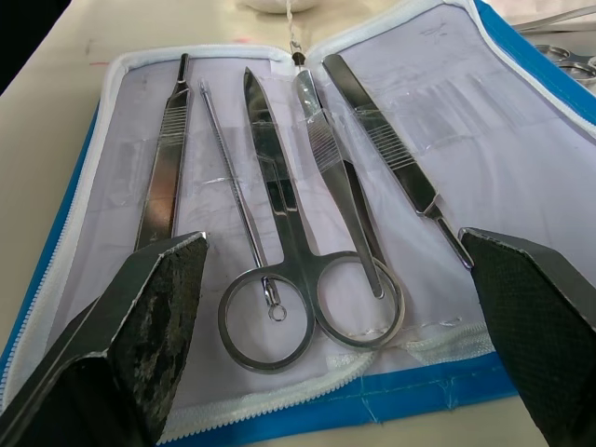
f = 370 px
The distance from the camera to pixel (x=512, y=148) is 11 cm.
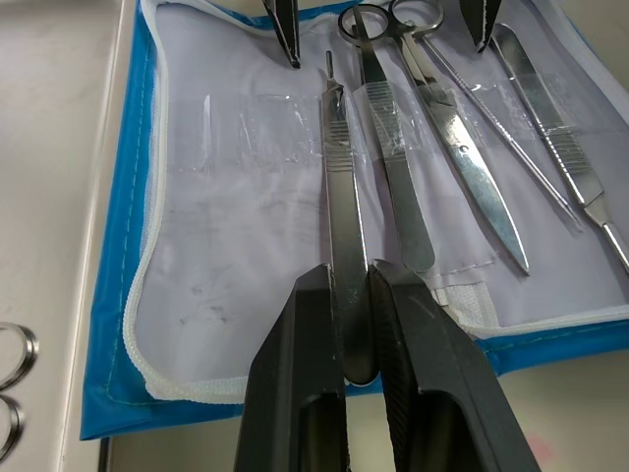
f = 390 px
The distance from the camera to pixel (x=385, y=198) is 12 cm.
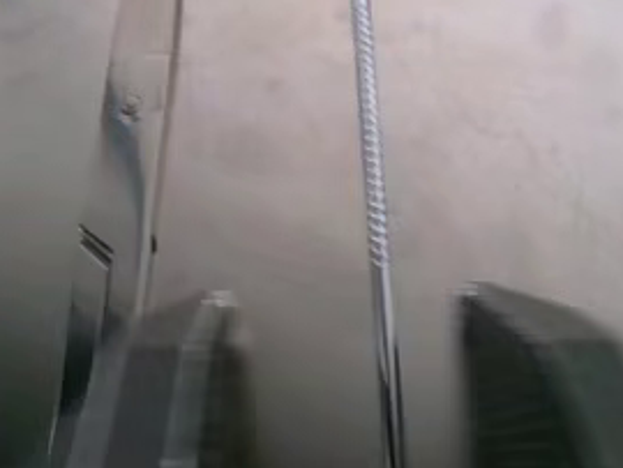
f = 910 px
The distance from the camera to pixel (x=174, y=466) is 7 cm.
